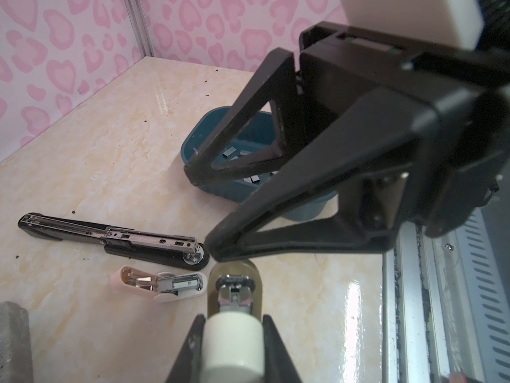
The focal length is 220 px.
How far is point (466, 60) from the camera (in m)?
0.066
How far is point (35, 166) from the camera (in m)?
0.445
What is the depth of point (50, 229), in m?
0.324
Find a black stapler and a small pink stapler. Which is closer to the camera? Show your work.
Black stapler: pixel (114, 239), depth ≈ 30.7 cm
Small pink stapler: pixel (159, 282), depth ≈ 27.8 cm
Compare the depths: 27.8 < 30.7
Closer to the camera: small pink stapler
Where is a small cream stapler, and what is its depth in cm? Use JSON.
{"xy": [234, 346], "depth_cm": 6.9}
